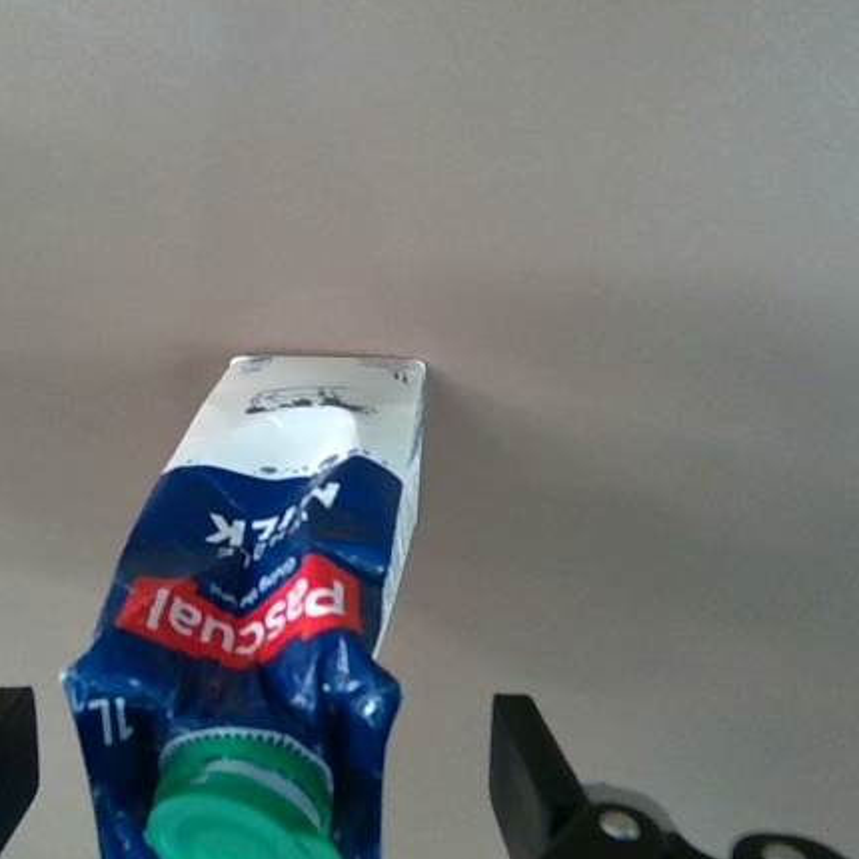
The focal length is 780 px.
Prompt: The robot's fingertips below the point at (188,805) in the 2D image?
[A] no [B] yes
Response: [A]

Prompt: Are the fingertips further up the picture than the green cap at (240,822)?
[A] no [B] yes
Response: [B]

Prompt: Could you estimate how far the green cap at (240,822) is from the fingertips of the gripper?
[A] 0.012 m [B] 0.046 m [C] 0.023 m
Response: [B]

